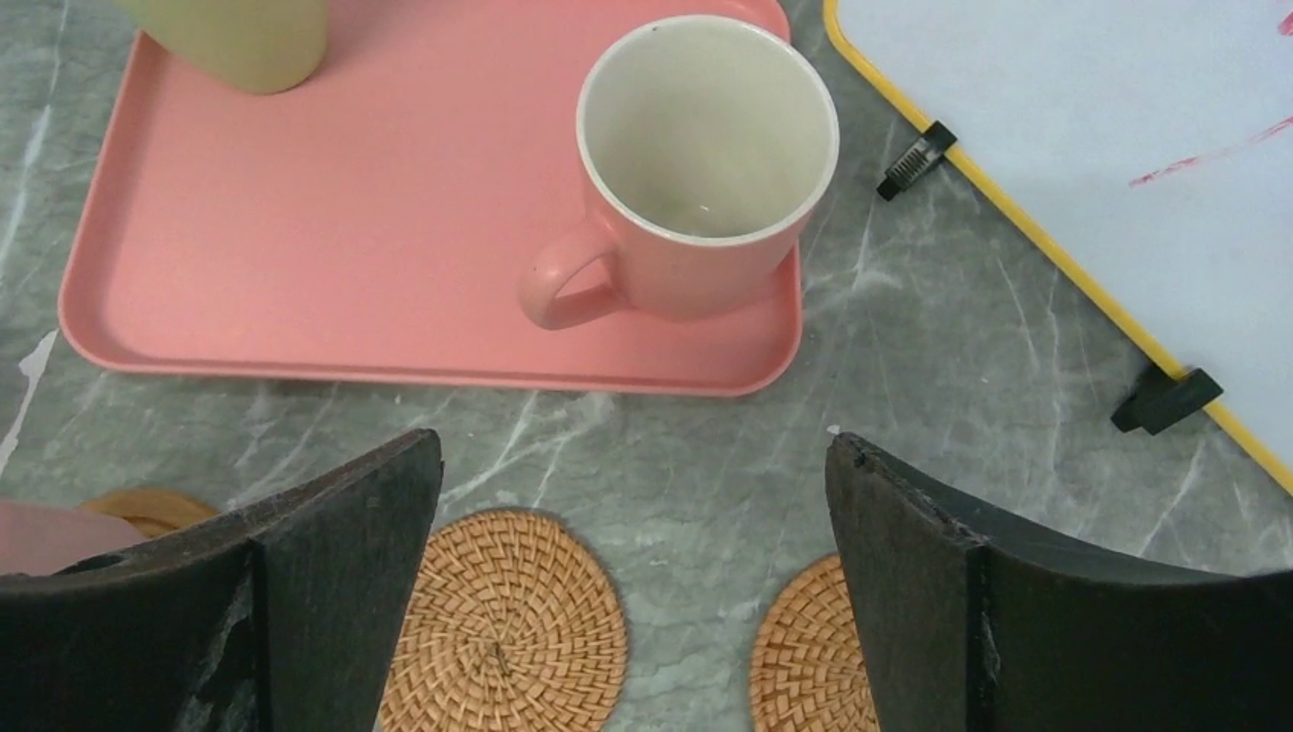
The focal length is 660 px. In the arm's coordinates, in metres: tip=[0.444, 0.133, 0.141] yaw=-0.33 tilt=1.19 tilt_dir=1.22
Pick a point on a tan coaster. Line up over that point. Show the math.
Tan coaster: at (810, 690)
Going straight down, the gripper lands at: (632, 506)
Offset right in the image ~ 0.069 m
Offset up in the image ~ -0.069 m
Image right, in the arm's axes = (cos(yaw), sin(yaw)) = (cos(-0.33), sin(-0.33)) = (0.946, -0.324)
Image up, in the arm's axes = (-sin(yaw), cos(yaw)) = (0.324, 0.946)
Move = offset right * image right + offset up * image up = 0.069 * (0.946, -0.324) + (-0.069) * (0.324, 0.946) = (0.043, -0.088) m
New position = tip + move = (0.444, 0.133) + (0.043, -0.088) = (0.487, 0.045) m
Length of the move = sqrt(0.043**2 + (-0.088)**2) = 0.098 m
Lined up before moving (within 0.02 m)? 0.098 >= 0.02, so no
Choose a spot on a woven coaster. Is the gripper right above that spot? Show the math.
Woven coaster: at (514, 639)
Going straight down, the gripper lands at: (632, 506)
Offset right in the image ~ -0.044 m
Offset up in the image ~ -0.050 m
Image right, in the arm's axes = (cos(yaw), sin(yaw)) = (cos(-0.33), sin(-0.33)) = (0.946, -0.324)
Image up, in the arm's axes = (-sin(yaw), cos(yaw)) = (0.324, 0.946)
Move = offset right * image right + offset up * image up = -0.044 * (0.946, -0.324) + (-0.050) * (0.324, 0.946) = (-0.058, -0.033) m
New position = tip + move = (0.444, 0.133) + (-0.058, -0.033) = (0.386, 0.100) m
Length of the move = sqrt((-0.058)**2 + (-0.033)**2) = 0.067 m
Lined up (within 0.02 m)? 0.067 >= 0.02, so no
